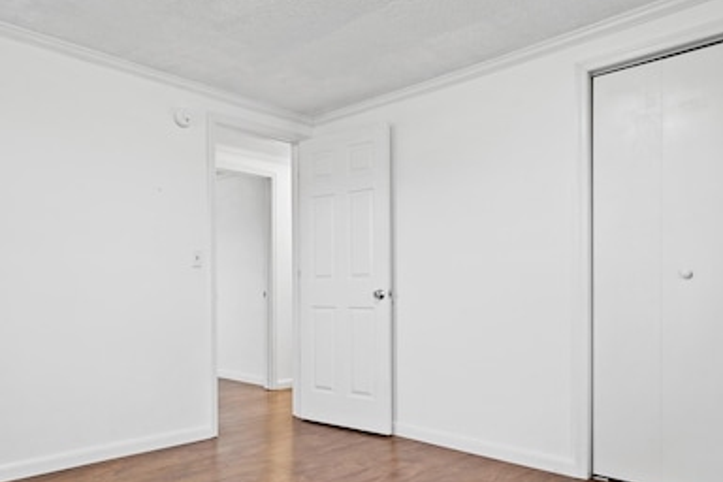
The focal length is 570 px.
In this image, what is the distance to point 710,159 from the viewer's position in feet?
9.74

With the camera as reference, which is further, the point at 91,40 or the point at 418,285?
the point at 418,285

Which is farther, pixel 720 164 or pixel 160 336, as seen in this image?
pixel 160 336

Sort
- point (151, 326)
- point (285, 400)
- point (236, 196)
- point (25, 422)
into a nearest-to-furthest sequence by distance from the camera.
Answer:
1. point (25, 422)
2. point (151, 326)
3. point (285, 400)
4. point (236, 196)

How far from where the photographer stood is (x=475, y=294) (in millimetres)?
3702

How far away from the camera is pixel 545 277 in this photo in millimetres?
3413

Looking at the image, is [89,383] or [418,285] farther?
[418,285]

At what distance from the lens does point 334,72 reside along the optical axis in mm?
3805

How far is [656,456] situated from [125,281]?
10.2 feet

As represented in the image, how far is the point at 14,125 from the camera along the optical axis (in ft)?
9.86

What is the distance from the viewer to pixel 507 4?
303cm

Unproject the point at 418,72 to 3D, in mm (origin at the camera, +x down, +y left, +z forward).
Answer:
(-1066, -347, 3880)

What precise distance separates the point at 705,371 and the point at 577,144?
133 cm

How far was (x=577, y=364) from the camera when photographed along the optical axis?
3.24m

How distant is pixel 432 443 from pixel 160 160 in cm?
259

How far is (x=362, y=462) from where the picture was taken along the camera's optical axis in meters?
3.34

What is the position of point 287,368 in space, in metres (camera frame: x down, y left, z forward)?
(1.36, 0.81, 5.97)

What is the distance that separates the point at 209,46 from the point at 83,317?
1735 millimetres

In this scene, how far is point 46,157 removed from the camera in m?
3.12

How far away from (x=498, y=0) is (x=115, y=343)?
9.21 ft

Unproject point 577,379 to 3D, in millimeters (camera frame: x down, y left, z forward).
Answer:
(769, -1166, 3225)

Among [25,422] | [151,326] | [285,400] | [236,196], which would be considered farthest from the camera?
[236,196]

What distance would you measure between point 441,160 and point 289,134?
1299 mm
